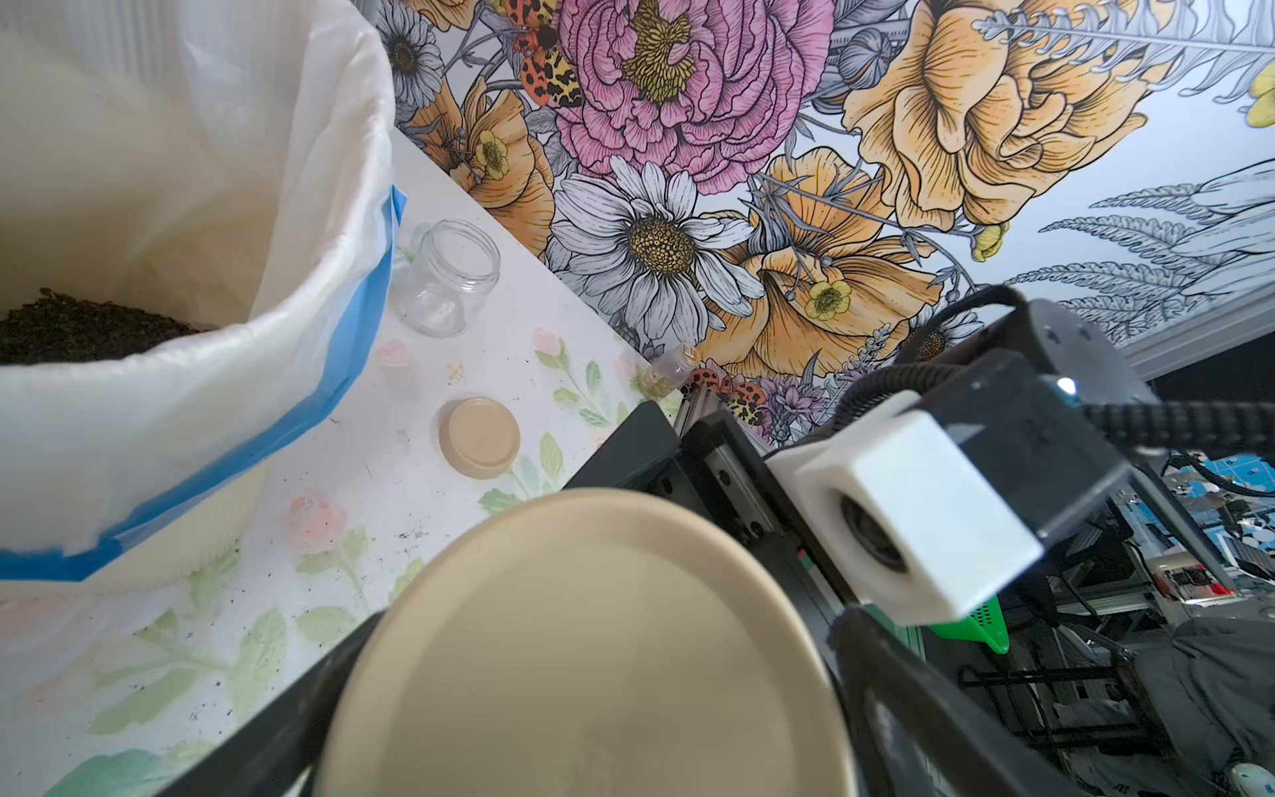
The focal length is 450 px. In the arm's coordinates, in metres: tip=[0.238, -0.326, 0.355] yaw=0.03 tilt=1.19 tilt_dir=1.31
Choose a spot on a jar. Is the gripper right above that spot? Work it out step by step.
Jar: pixel (449, 277)
Going straight down, the gripper lands at: (347, 708)
Gap right in the picture ≈ -0.029 m (measured in the arm's xy plane; from this camera angle, the point appears right of the landing spot)
Gap up in the picture ≈ 0.333 m
Picture right, in the arm's axes = (cos(yaw), sin(yaw)) = (cos(0.03), sin(0.03)) = (1.000, 0.030)
Picture up, in the arm's axes = (-sin(yaw), cos(yaw)) = (-0.030, 1.000)
Move = gap right × picture right + gap up × picture up = -0.029 × (1.000, 0.030) + 0.333 × (-0.030, 1.000) = (-0.039, 0.332) m
New position = tip + move = (0.238, -0.326) + (-0.039, 0.332) = (0.199, 0.006) m
Length of the move = √((-0.039)² + 0.332²) = 0.334 m
Lined up (within 0.02 m)? 0.334 ≥ 0.02, so no
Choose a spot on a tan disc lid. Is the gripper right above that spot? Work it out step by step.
Tan disc lid: pixel (480, 438)
Going straight down, the gripper lands at: (347, 708)
Gap right in the picture ≈ 0.053 m
Gap up in the picture ≈ 0.222 m
Picture right, in the arm's axes = (cos(yaw), sin(yaw)) = (cos(0.03), sin(0.03)) = (1.000, 0.030)
Picture up, in the arm's axes = (-sin(yaw), cos(yaw)) = (-0.030, 1.000)
Move = gap right × picture right + gap up × picture up = 0.053 × (1.000, 0.030) + 0.222 × (-0.030, 1.000) = (0.046, 0.224) m
New position = tip + move = (0.238, -0.326) + (0.046, 0.224) = (0.284, -0.102) m
Length of the move = √(0.046² + 0.224²) = 0.229 m
Lined up (within 0.02 m)? 0.229 ≥ 0.02, so no
